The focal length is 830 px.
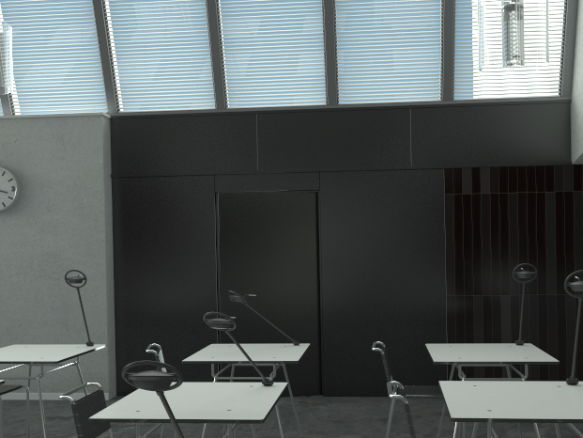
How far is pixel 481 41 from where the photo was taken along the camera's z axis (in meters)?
4.44

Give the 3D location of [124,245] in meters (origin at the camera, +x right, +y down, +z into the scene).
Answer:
(-1.51, 0.24, 7.50)

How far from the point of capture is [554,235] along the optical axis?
23.3 feet

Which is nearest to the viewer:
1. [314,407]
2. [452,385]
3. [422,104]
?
[452,385]

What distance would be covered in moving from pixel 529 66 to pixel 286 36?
3074 mm

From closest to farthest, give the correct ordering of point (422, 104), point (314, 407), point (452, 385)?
point (452, 385)
point (314, 407)
point (422, 104)

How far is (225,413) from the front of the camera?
332 cm

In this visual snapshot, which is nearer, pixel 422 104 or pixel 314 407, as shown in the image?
pixel 314 407

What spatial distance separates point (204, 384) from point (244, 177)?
3593 mm

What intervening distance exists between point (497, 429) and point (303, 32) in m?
3.64

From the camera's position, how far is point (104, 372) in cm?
728

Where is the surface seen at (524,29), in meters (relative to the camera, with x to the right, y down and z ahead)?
(1.18, -0.96, 4.30)

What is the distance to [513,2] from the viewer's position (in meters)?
4.32

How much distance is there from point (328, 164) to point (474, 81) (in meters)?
1.44

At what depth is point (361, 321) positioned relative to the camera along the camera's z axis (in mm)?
7266

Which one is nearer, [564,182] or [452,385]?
[452,385]

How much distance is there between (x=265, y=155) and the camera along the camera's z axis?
7385 millimetres

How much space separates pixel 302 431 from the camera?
590 cm

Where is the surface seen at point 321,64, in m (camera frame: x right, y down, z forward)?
(0.26, -1.33, 7.26)

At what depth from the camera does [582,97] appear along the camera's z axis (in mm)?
6758

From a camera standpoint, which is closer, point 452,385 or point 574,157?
point 452,385

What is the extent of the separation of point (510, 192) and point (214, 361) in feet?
11.2

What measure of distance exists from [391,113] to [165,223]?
2.22 metres
